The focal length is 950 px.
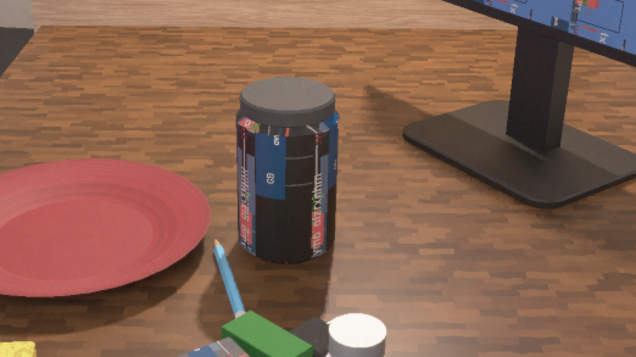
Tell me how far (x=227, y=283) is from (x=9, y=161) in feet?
1.116

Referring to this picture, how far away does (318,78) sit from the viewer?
3.991ft

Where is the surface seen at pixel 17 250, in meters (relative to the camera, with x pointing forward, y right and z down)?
(0.817, -0.259, 0.062)

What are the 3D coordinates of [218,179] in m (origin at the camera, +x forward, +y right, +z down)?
(0.955, -0.100, 0.001)

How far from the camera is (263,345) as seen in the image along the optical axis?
672mm

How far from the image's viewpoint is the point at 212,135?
41.36 inches

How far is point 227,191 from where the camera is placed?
932mm

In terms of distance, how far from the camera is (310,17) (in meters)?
1.398

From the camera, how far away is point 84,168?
0.929m

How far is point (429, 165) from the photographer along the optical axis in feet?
3.266

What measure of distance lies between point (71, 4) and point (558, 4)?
75.3 centimetres

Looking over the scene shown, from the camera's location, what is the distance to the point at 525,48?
990 millimetres

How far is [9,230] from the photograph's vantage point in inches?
33.34

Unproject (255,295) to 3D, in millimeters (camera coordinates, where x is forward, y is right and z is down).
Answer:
(772, -51, 95)
